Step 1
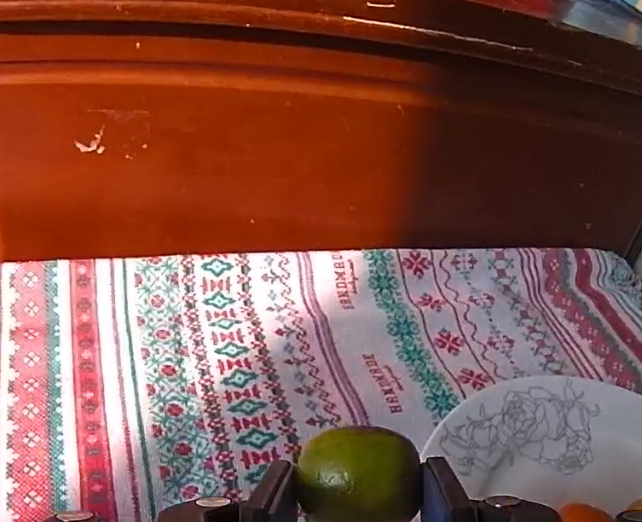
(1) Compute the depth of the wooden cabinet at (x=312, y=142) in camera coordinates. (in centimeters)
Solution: 33.2 cm
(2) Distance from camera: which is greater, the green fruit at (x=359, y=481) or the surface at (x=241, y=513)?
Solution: the green fruit at (x=359, y=481)
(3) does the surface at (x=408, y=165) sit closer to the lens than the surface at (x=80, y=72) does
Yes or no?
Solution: no
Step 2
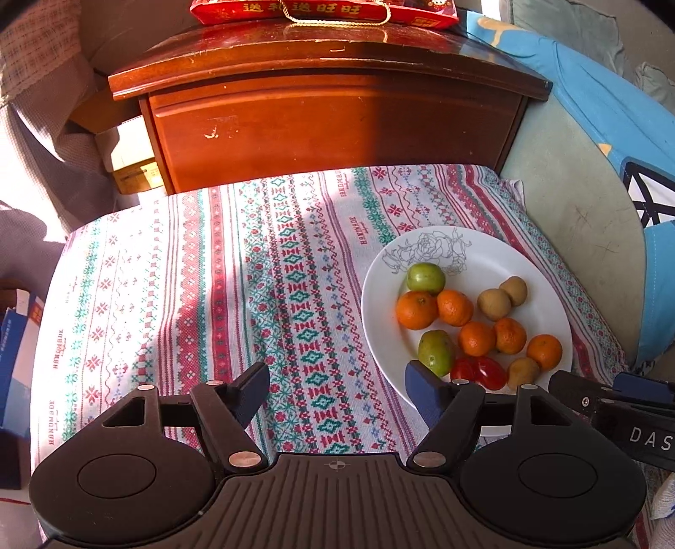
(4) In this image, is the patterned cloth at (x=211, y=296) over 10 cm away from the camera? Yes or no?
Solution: yes
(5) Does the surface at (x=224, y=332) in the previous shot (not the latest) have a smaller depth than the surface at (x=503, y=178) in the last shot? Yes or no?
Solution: yes
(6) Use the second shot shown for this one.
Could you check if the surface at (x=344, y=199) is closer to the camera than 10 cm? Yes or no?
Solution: no
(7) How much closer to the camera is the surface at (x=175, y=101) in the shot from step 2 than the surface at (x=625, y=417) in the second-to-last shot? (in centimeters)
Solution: 6.1 cm
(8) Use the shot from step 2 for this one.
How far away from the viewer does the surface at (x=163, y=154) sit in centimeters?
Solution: 29.6 cm
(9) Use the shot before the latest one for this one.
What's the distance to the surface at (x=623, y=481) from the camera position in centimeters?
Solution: 27.4 cm
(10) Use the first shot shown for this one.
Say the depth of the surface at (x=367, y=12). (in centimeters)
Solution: 27.7 cm
